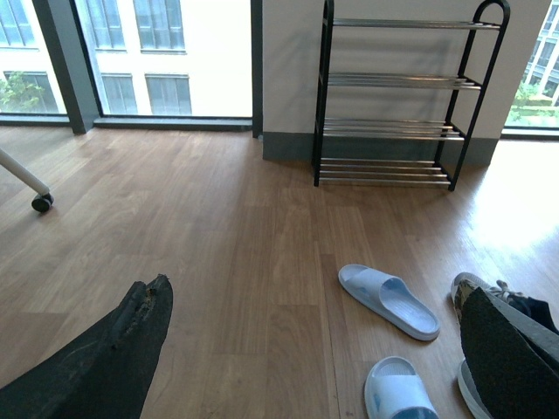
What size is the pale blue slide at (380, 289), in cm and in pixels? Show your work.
True size ≈ 23.8 cm
Edges: (344, 266), (439, 329)
Apparent size = √((439 - 344)² + (329 - 266)²) = 114 px
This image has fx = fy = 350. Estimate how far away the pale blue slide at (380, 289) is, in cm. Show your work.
Distance from the camera = focal length × true size / apparent size = 350 × 23.8 / 114 = 73.1 cm
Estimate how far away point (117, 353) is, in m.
0.07
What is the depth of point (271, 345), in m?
0.68
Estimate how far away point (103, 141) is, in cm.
161.2
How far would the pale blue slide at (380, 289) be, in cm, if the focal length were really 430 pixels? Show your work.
Distance from the camera = focal length × true size / apparent size = 430 × 23.8 / 114 = 89.8 cm
